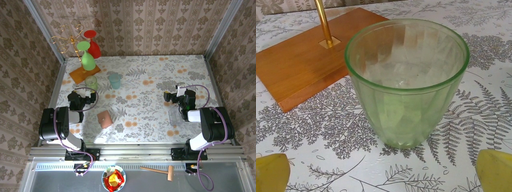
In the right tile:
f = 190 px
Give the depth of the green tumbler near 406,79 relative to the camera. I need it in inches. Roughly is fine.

It's about 8 inches away.

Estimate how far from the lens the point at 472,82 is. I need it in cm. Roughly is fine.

Roughly 23 centimeters.

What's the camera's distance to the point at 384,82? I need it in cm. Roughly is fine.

19 centimeters.

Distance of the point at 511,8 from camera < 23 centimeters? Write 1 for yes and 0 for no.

0

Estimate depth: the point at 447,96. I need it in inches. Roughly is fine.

It's roughly 5 inches from the lens.

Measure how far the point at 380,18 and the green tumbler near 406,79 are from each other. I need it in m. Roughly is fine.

Estimated: 0.17 meters.

